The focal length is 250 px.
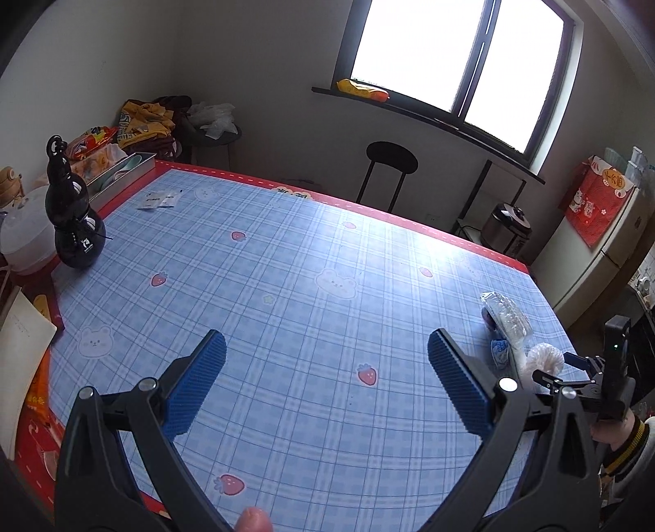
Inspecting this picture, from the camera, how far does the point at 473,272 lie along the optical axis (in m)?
0.50

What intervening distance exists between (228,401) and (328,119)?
1.22m

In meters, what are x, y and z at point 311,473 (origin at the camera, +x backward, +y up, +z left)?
(-0.188, -0.212, 0.017)

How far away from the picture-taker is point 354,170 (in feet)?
4.19

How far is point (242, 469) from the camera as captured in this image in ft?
0.58

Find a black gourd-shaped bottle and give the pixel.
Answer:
(74,221)

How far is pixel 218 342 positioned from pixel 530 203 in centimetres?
193.5

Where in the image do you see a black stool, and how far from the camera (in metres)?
(392, 156), 1.044 metres

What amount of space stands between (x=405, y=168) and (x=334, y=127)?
40.6cm

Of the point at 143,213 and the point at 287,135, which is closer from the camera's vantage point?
the point at 143,213

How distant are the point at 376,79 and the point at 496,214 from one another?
962 millimetres

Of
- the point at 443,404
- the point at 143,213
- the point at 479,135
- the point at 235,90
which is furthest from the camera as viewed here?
the point at 479,135

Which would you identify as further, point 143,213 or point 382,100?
point 382,100

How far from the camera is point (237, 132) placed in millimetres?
975

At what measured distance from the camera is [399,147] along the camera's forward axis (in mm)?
1022

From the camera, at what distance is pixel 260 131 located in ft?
3.70

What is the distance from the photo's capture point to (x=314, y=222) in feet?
1.64

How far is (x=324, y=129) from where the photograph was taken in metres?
1.13

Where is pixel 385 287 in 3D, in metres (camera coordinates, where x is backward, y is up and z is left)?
(-0.409, -0.040, -0.095)
